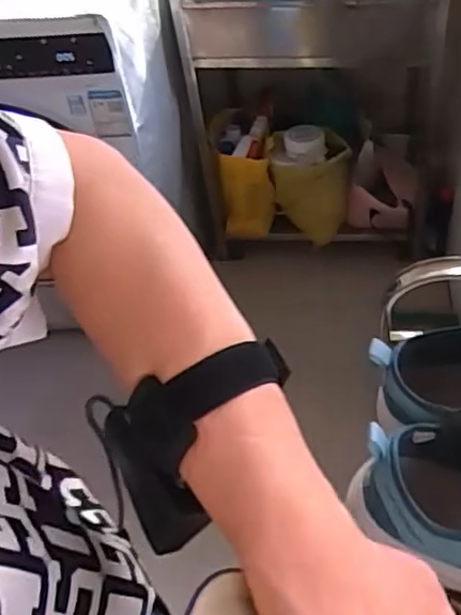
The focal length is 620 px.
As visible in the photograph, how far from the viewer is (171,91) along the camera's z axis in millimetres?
1409

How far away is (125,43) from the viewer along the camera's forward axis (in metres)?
1.094

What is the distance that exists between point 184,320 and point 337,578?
122 mm

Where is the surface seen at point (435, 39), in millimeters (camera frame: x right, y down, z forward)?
(423, -552, 1169)

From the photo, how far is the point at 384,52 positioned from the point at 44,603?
47.62 inches

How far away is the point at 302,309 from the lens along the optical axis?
71.06 inches

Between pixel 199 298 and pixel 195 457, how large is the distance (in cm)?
6.7

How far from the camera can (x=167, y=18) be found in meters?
1.250

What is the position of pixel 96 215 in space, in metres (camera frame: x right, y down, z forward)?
(-0.061, -0.045, 0.297)

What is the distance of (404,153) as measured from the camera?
1.654m

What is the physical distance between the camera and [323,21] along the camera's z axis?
117.2cm

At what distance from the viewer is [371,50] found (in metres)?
1.217

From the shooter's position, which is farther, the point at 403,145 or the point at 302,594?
the point at 403,145

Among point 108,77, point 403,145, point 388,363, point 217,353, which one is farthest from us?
point 403,145

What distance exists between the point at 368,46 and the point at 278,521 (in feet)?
3.787

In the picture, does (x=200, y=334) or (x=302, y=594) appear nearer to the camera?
(x=302, y=594)

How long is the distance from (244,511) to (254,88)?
5.101 feet

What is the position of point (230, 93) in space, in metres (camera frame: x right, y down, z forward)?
(-0.003, -0.598, 1.671)

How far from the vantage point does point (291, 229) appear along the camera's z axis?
168.8cm

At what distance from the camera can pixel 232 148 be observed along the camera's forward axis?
1601mm

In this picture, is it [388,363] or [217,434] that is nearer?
[217,434]

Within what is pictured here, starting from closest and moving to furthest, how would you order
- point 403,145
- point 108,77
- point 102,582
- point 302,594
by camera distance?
1. point 302,594
2. point 102,582
3. point 108,77
4. point 403,145

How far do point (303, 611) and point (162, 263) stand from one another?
150 mm
